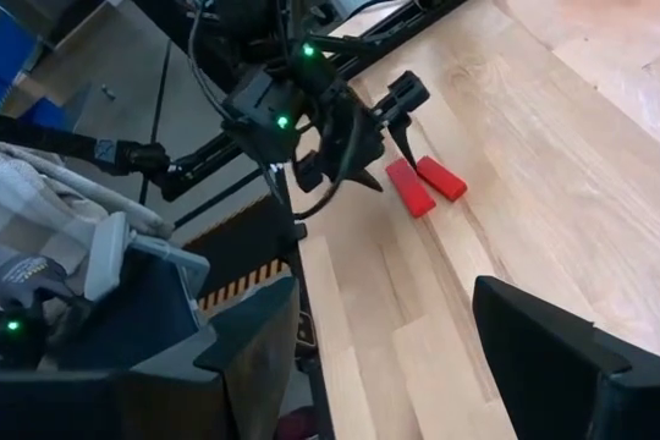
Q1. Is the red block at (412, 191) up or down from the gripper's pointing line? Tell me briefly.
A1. Shift down.

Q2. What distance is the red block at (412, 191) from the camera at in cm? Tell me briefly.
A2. Roughly 49.4 centimetres from the viewpoint.

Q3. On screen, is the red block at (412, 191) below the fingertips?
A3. No.

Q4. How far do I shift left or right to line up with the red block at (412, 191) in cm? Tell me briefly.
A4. Maybe 6.6 centimetres right.

